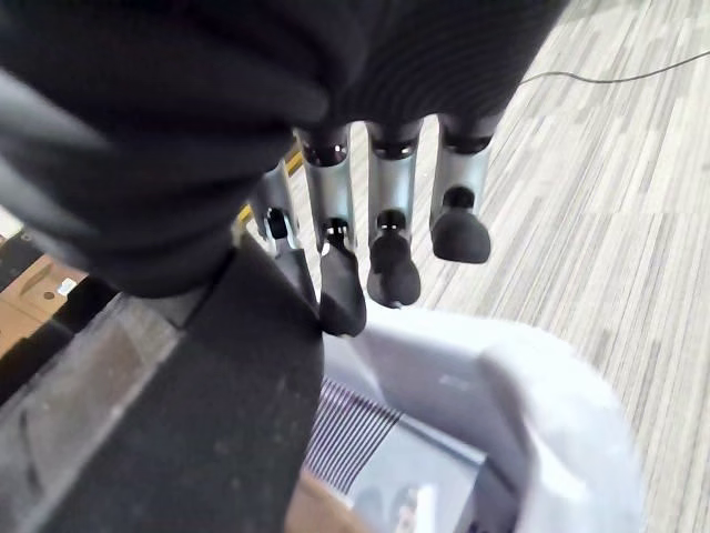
Nearer to camera: the surface at x=630, y=101, or the surface at x=622, y=433?
Answer:
the surface at x=622, y=433
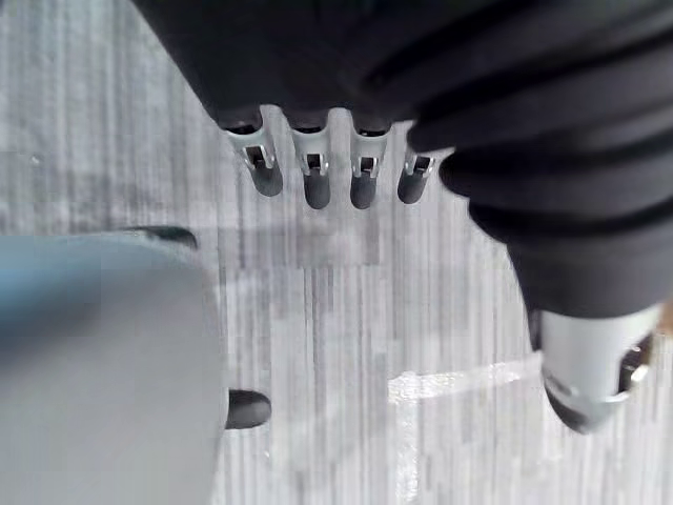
Nearer to camera: the surface at x=28, y=115, or the surface at x=265, y=130?
Answer:
the surface at x=265, y=130
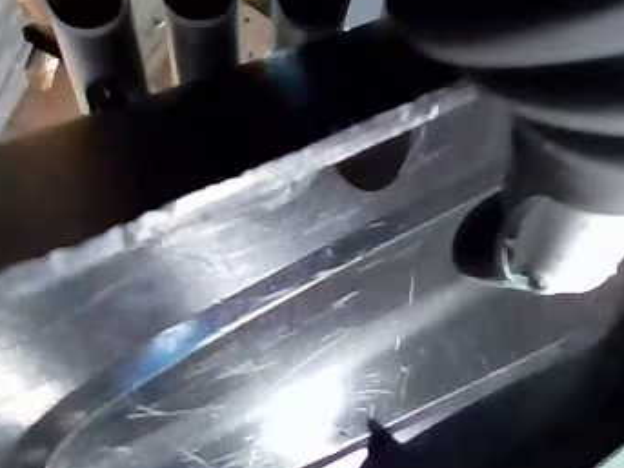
Nearer to camera: the surface at x=277, y=59, or the surface at x=521, y=152?
Answer:
the surface at x=521, y=152
